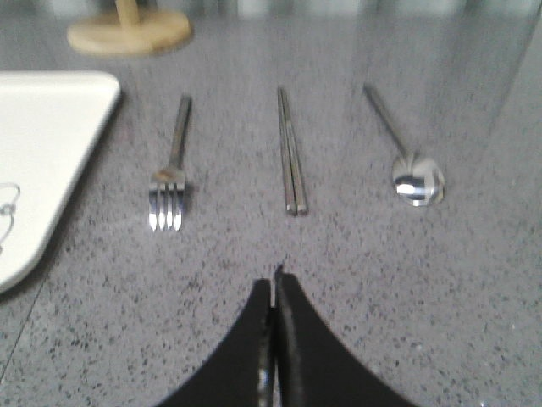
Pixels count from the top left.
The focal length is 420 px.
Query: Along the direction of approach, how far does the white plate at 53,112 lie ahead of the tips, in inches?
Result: Approximately 10.9 inches.
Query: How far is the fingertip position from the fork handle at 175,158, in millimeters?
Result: About 226 millimeters from the fork handle at 175,158.
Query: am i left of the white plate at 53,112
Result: No.
